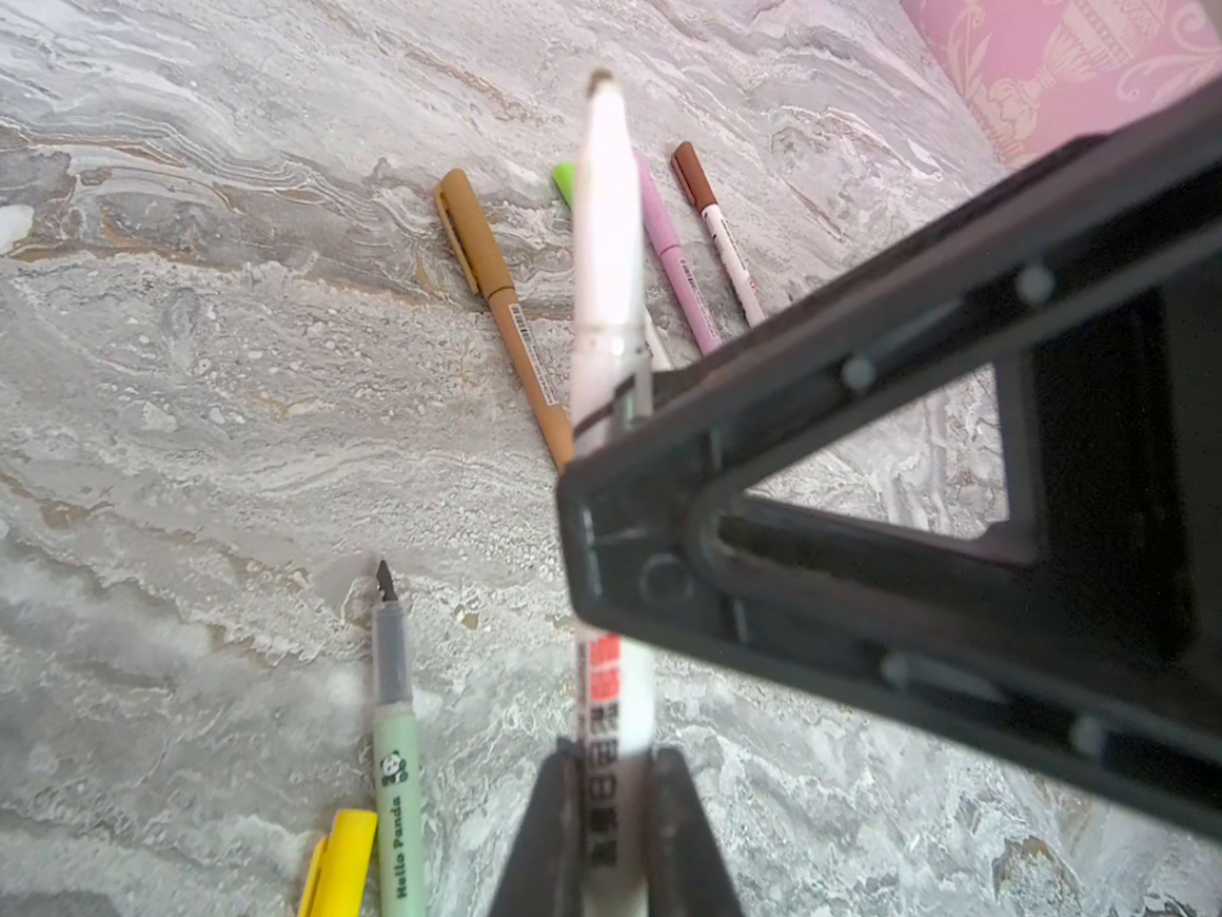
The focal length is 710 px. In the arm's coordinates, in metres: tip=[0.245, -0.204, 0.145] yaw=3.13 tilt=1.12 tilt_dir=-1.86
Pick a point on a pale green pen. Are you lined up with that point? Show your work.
Pale green pen: pixel (400, 812)
Going straight down, the gripper lands at: (375, 839)
Offset right in the image ≈ 0.006 m
Offset up in the image ≈ 0.006 m
Image right, in the arm's axes = (cos(yaw), sin(yaw)) = (cos(3.13), sin(3.13)) = (-1.000, 0.012)
Image up, in the arm's axes = (-sin(yaw), cos(yaw)) = (-0.012, -1.000)
Move = offset right × image right + offset up × image up = 0.006 × (-1.000, 0.012) + 0.006 × (-0.012, -1.000) = (-0.006, -0.006) m
Target = tip + move = (0.245, -0.204) + (-0.006, -0.006) = (0.239, -0.210) m
Length of the move = √((-0.006)² + (-0.006)²) = 0.008 m
Lined up (within 0.02 m)? 0.008 < 0.02, so yes
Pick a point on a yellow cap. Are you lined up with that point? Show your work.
Yellow cap: pixel (329, 910)
Going straight down, the gripper lands at: (375, 839)
Offset right in the image ≈ -0.009 m
Offset up in the image ≈ -0.014 m
Image right, in the arm's axes = (cos(yaw), sin(yaw)) = (cos(3.13), sin(3.13)) = (-1.000, 0.012)
Image up, in the arm's axes = (-sin(yaw), cos(yaw)) = (-0.012, -1.000)
Move = offset right × image right + offset up × image up = -0.009 × (-1.000, 0.012) + (-0.014) × (-0.012, -1.000) = (0.009, 0.014) m
Target = tip + move = (0.245, -0.204) + (0.009, 0.014) = (0.254, -0.190) m
Length of the move = √(0.009² + 0.014²) = 0.017 m
Lined up (within 0.02 m)? 0.017 < 0.02, so yes
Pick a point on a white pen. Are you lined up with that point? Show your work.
White pen: pixel (608, 253)
Going straight down, the gripper lands at: (375, 839)
Offset right in the image ≈ -0.021 m (measured parallel to the ground, though from here the point appears right of the landing spot)
Offset up in the image ≈ 0.050 m
Image right, in the arm's axes = (cos(yaw), sin(yaw)) = (cos(3.13), sin(3.13)) = (-1.000, 0.012)
Image up, in the arm's axes = (-sin(yaw), cos(yaw)) = (-0.012, -1.000)
Move = offset right × image right + offset up × image up = -0.021 × (-1.000, 0.012) + 0.050 × (-0.012, -1.000) = (0.020, -0.050) m
Target = tip + move = (0.245, -0.204) + (0.020, -0.050) = (0.265, -0.254) m
Length of the move = √(0.020² + (-0.050)²) = 0.054 m
Lined up (within 0.02 m)? 0.054 ≥ 0.02, so no
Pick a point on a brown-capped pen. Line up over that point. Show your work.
Brown-capped pen: pixel (717, 229)
Going straight down, the gripper lands at: (375, 839)
Offset right in the image ≈ 0.136 m
Offset up in the image ≈ 0.266 m
Image right, in the arm's axes = (cos(yaw), sin(yaw)) = (cos(3.13), sin(3.13)) = (-1.000, 0.012)
Image up, in the arm's axes = (-sin(yaw), cos(yaw)) = (-0.012, -1.000)
Move = offset right × image right + offset up × image up = 0.136 × (-1.000, 0.012) + 0.266 × (-0.012, -1.000) = (-0.139, -0.264) m
Target = tip + move = (0.245, -0.204) + (-0.139, -0.264) = (0.106, -0.468) m
Length of the move = √((-0.139)² + (-0.264)²) = 0.298 m
Lined up to begin with (within 0.02 m)? 0.298 ≥ 0.02, so no
